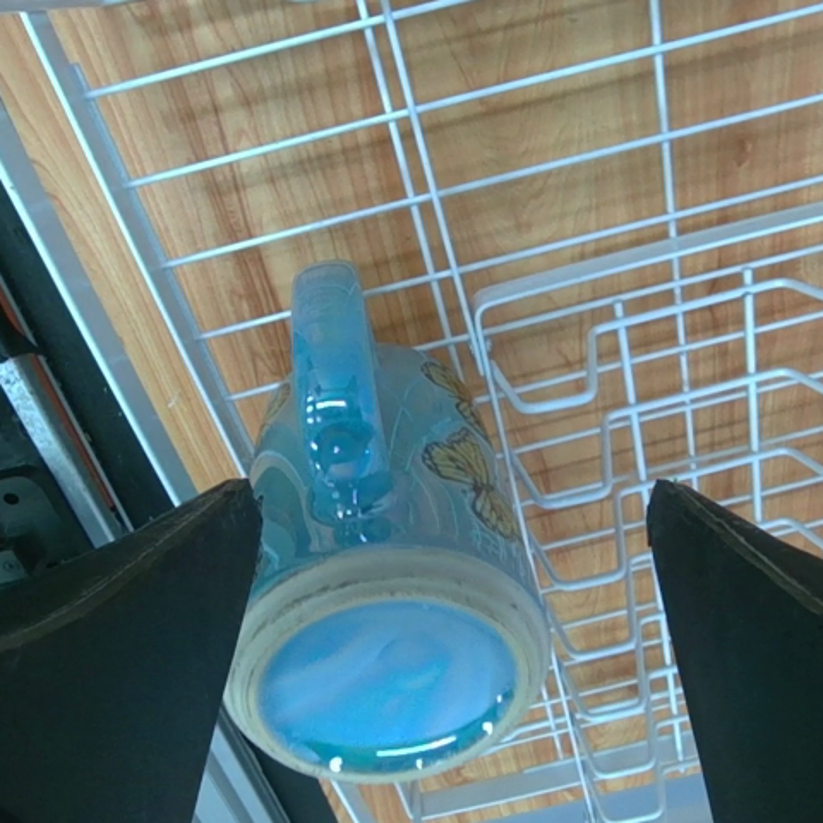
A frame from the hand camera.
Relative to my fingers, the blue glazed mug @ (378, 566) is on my left.
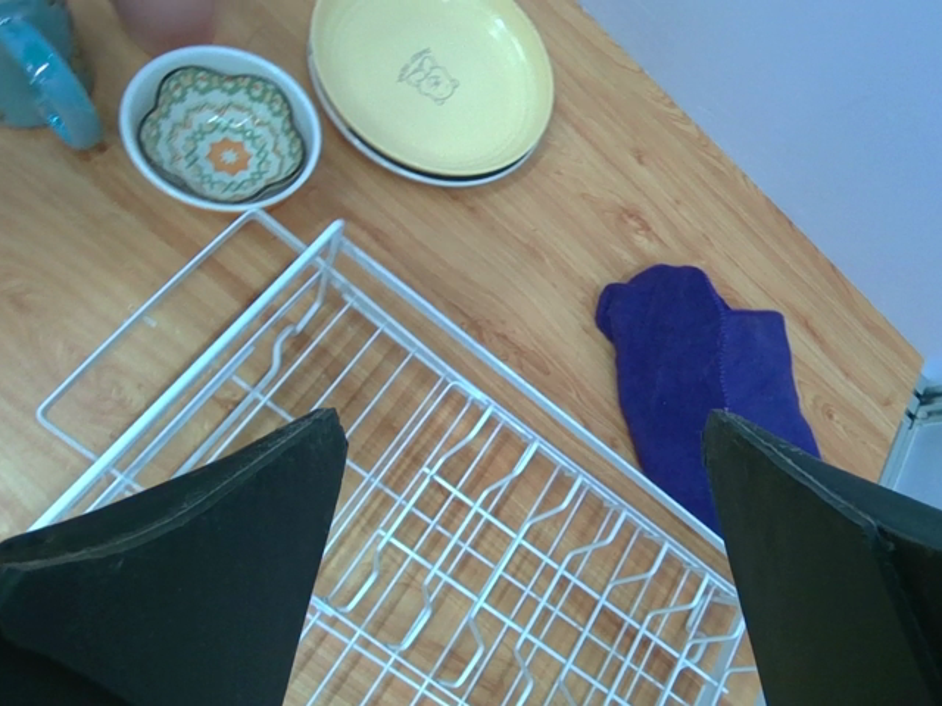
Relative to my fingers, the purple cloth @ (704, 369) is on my right.
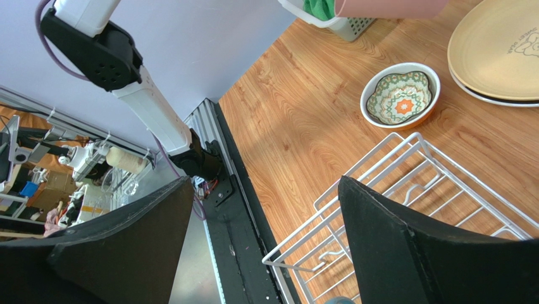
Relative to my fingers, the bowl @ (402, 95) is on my right.
